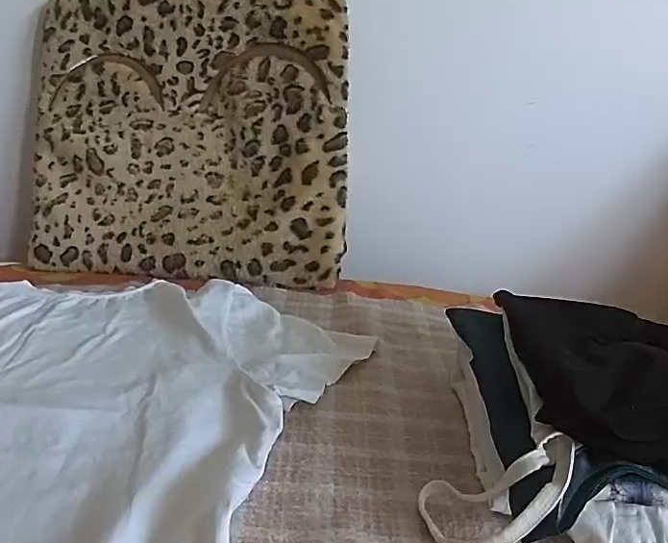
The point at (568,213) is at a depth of 74.0 centimeters.
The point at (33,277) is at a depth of 61.9 centimeters.
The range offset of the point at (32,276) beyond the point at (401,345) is 11.7 centimeters.
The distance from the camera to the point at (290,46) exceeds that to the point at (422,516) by 31.0 centimeters.
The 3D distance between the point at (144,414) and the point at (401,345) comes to 23.9 centimeters.
